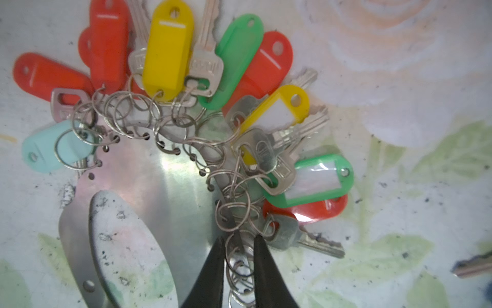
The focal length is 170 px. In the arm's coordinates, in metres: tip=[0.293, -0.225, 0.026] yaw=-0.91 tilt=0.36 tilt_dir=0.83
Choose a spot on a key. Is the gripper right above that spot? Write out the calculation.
Key: pixel (289, 235)
Where the gripper would land: (239, 238)
Error right in the picture ≈ 0.030 m
Error up in the picture ≈ 0.002 m
Picture right, in the arm's axes = (cos(yaw), sin(yaw)) = (cos(-0.91), sin(-0.91)) = (0.614, -0.790)
Picture up, in the arm's axes = (-sin(yaw), cos(yaw)) = (0.790, 0.614)
Move = error right × picture right + error up × picture up = 0.030 × (0.614, -0.790) + 0.002 × (0.790, 0.614) = (0.020, -0.022) m
New position = tip + move = (0.293, -0.225) + (0.020, -0.022) = (0.313, -0.247) m
Distance to move = √(0.020² + (-0.022)²) = 0.030 m
Lined up (within 0.02 m)? 0.030 ≥ 0.02, so no
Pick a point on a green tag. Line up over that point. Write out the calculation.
Green tag: pixel (238, 46)
Where the gripper would land: (239, 238)
Error right in the picture ≈ 0.001 m
Error up in the picture ≈ 0.098 m
Picture right, in the arm's axes = (cos(yaw), sin(yaw)) = (cos(-0.91), sin(-0.91)) = (0.614, -0.790)
Picture up, in the arm's axes = (-sin(yaw), cos(yaw)) = (0.790, 0.614)
Move = error right × picture right + error up × picture up = 0.001 × (0.614, -0.790) + 0.098 × (0.790, 0.614) = (0.078, 0.059) m
New position = tip + move = (0.293, -0.225) + (0.078, 0.059) = (0.371, -0.166) m
Distance to move = √(0.078² + 0.059²) = 0.098 m
Already lined up (within 0.02 m)? 0.098 ≥ 0.02, so no
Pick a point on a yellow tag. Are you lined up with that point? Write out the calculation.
Yellow tag: pixel (171, 28)
Where the gripper would land: (239, 238)
Error right in the picture ≈ -0.034 m
Error up in the picture ≈ 0.108 m
Picture right, in the arm's axes = (cos(yaw), sin(yaw)) = (cos(-0.91), sin(-0.91)) = (0.614, -0.790)
Picture up, in the arm's axes = (-sin(yaw), cos(yaw)) = (0.790, 0.614)
Move = error right × picture right + error up × picture up = -0.034 × (0.614, -0.790) + 0.108 × (0.790, 0.614) = (0.064, 0.093) m
New position = tip + move = (0.293, -0.225) + (0.064, 0.093) = (0.357, -0.132) m
Distance to move = √(0.064² + 0.093²) = 0.113 m
Lined up (within 0.02 m)? 0.113 ≥ 0.02, so no
